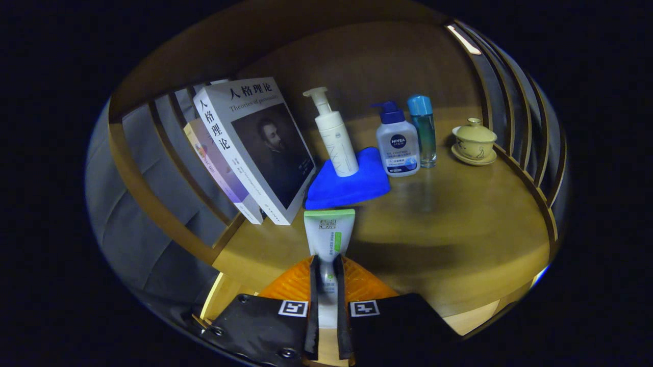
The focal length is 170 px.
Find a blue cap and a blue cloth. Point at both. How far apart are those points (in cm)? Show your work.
Blue cap: at (420, 108), depth ≈ 18.2 cm
Blue cloth: at (334, 191), depth ≈ 25.4 cm
Offset in the image plane ≈ 17.9 cm
Depth offset = 25.4 − 18.2 = 7.2 cm
Straight-line distance = √(offset in the image plane² + depth offset²) = √(17.9² + 7.2²) = 19.3 cm
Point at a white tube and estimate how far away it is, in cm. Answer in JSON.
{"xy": [329, 223], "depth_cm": 15.3}
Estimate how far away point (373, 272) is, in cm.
14.9
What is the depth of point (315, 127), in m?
0.341
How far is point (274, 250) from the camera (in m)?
0.220
